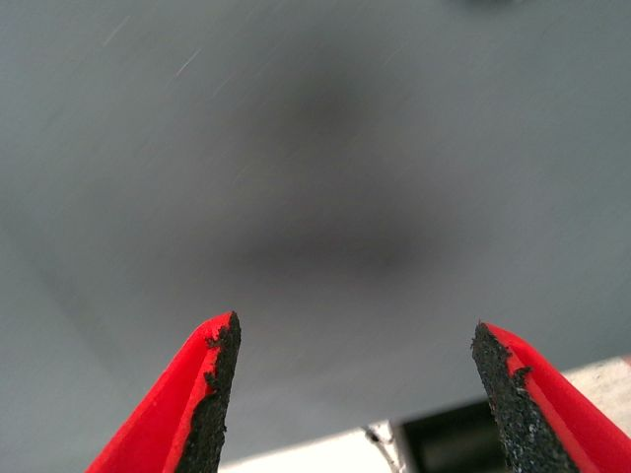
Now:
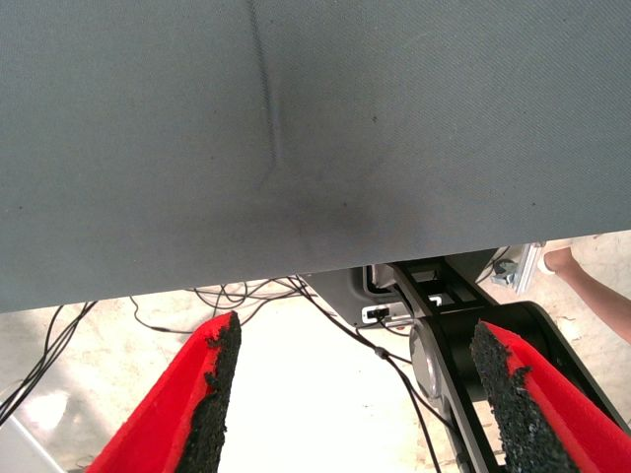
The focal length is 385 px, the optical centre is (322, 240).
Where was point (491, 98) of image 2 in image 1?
[330, 319]
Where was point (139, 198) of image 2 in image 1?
[32, 439]
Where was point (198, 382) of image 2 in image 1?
on the gripper
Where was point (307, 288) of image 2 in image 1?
hidden
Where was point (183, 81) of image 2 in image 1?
[47, 355]
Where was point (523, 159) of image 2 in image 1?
[380, 354]
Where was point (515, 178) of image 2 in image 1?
[379, 369]
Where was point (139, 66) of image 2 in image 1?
[4, 353]
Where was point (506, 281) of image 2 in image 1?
hidden
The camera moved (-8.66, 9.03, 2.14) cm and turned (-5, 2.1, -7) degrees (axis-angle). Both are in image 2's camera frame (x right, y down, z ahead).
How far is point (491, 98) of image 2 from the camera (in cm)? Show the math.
In image 1: (330, 319)
Lens distortion: small
With the camera's turn undone = (330, 319) rotated by (5, -2.1, 7) degrees = (308, 284)
Parallax in y = 284 - 98 = 186 px
Pixels from centre = 284 - 240 = 44 px
Depth = (focal length × move down - pixels from centre × move ahead) / parallax = (385 × 9.03 - 44 × 2.14) / 186 = (3476.55 - 94.16) / 186 = 3382.39 / 186 = 18.2 cm
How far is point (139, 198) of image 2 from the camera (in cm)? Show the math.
In image 1: (32, 439)
Lens distortion: small
With the camera's turn undone = (32, 439) rotated by (5, -2.1, 7) degrees = (0, 367)
Parallax in y = 367 - 198 = 169 px
Pixels from centre = 367 - 240 = 127 px
Depth = (focal length × move down - pixels from centre × move ahead) / parallax = (385 × 9.03 - 127 × 2.14) / 169 = (3476.55 - 271.78) / 169 = 3204.77 / 169 = 19.0 cm
